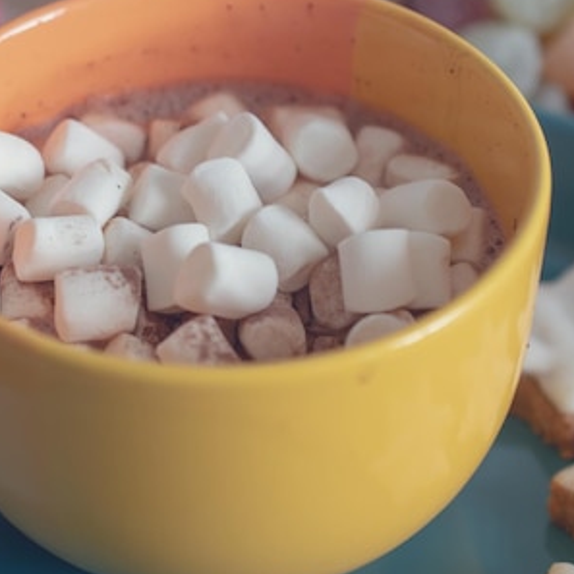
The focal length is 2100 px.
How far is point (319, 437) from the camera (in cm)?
30.9
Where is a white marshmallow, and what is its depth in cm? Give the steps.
Pixel: (225, 281)
Edges: (174, 283), (277, 281)
Apparent size = sqrt((277 - 174)^2 + (283 - 281)^2) = 103 px
Actual size: about 1.6 cm
Depth = focal length * actual size / apparent size = 2100 * 1.6 / 103 = 32.6 cm
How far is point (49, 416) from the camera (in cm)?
30.9
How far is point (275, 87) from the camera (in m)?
0.39
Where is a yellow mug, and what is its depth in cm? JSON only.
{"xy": [196, 428], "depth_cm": 30.4}
